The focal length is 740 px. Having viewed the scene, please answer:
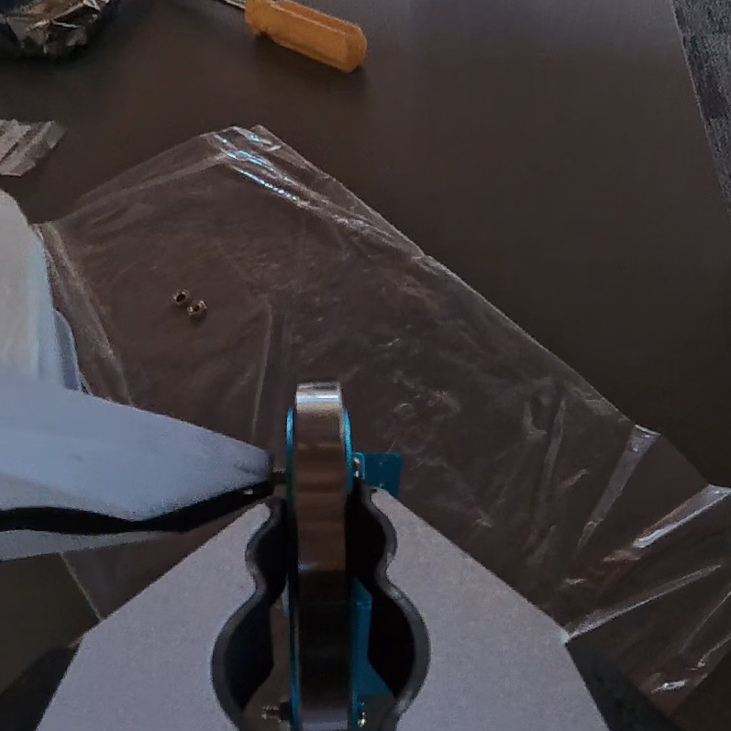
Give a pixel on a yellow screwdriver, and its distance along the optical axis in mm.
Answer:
[289, 29], 402 mm

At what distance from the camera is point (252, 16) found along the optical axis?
0.414m

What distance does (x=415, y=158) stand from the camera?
1.146 ft

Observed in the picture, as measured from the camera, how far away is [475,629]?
9.3 centimetres

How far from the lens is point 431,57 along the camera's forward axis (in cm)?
39.5

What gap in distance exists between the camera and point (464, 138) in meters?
0.354

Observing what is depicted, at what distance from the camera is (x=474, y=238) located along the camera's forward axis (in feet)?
1.031

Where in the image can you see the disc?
[317,453]

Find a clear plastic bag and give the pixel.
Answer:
[308, 262]

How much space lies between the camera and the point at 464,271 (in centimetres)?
30.3

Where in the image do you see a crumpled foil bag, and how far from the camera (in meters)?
(37, 1), 0.431 meters
